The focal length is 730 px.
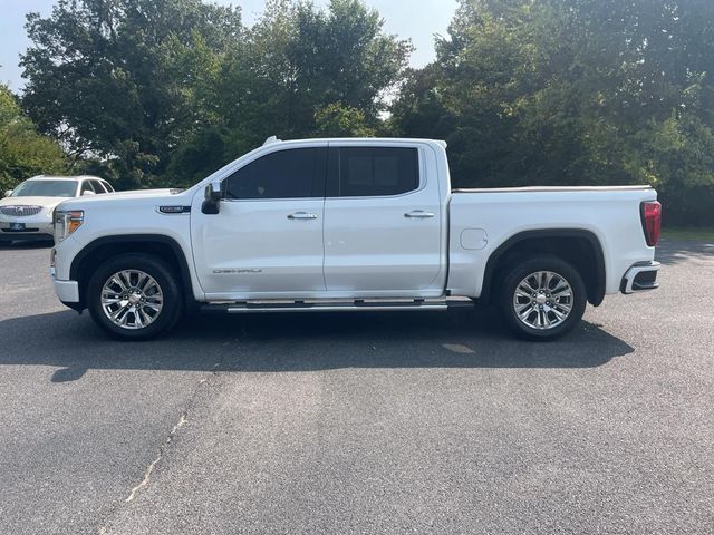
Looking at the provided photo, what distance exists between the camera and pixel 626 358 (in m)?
7.04

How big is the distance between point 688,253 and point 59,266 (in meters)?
14.2

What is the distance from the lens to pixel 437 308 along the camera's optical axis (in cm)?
739

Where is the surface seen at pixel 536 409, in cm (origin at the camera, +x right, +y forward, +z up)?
(136, 555, -108)

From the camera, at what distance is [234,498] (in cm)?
409

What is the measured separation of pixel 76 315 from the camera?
9.02m

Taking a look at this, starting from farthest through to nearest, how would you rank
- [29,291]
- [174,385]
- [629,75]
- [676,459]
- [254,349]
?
[629,75], [29,291], [254,349], [174,385], [676,459]

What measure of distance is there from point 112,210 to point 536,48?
20.2 m

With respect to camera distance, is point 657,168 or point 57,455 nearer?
point 57,455

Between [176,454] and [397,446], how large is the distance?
1440mm

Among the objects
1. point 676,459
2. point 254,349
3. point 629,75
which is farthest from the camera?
point 629,75

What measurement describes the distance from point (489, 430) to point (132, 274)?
422 cm

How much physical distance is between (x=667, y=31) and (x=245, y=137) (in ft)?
58.4

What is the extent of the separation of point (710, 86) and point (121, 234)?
2053 centimetres

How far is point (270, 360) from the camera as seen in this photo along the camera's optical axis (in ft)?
22.8

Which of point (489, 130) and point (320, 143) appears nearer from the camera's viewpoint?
point (320, 143)

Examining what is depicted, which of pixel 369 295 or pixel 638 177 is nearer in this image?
pixel 369 295

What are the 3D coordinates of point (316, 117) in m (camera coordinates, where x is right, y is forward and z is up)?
(-1.67, 29.80, 6.14)

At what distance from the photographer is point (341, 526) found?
3795 mm

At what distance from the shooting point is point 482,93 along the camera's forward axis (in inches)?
1048

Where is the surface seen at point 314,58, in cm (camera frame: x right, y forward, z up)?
(-189, 3200, 920)

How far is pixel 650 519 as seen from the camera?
3.87 meters

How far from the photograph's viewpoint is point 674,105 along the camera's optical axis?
73.8ft
